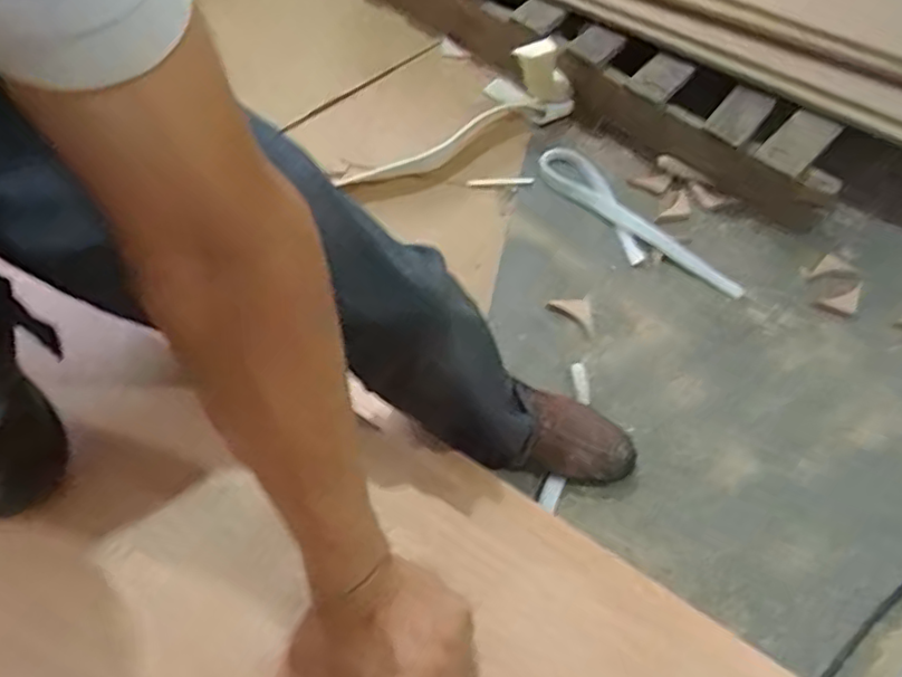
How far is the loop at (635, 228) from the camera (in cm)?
110.2
